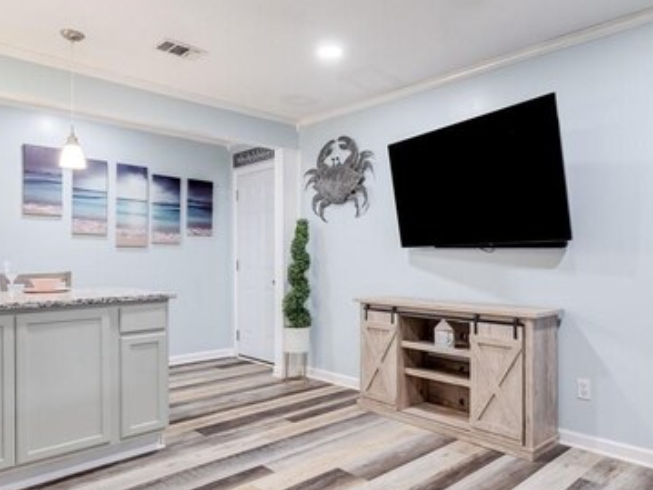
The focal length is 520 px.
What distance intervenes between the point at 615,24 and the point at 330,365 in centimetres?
337

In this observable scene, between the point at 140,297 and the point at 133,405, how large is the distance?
0.62 meters

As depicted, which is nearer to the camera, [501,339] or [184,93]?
[501,339]

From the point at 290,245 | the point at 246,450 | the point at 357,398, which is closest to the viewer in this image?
the point at 246,450

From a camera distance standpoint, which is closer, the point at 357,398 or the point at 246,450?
the point at 246,450

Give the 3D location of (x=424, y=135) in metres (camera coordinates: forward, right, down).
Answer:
(3.66, 0.69, -0.76)

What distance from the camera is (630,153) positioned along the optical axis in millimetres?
2966

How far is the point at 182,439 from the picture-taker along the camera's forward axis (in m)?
3.24

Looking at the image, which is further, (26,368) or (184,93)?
(184,93)

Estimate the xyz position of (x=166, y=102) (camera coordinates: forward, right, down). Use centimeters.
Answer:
(420, -129, -113)

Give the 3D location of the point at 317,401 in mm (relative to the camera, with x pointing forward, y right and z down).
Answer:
(4105, -74, 1259)

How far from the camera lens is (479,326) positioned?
10.6ft

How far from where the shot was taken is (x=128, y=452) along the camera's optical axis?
9.82ft

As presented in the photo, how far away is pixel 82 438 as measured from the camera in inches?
108

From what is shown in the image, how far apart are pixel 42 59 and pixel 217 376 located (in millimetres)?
3017

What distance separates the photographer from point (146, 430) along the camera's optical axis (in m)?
3.00

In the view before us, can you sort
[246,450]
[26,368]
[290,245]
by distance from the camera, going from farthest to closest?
1. [290,245]
2. [246,450]
3. [26,368]

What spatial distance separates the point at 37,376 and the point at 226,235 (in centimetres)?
351

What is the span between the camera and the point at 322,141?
16.1 feet

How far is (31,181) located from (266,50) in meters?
2.60

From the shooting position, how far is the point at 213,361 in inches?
222

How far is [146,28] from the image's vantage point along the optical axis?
10.2ft

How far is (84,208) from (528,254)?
395 centimetres
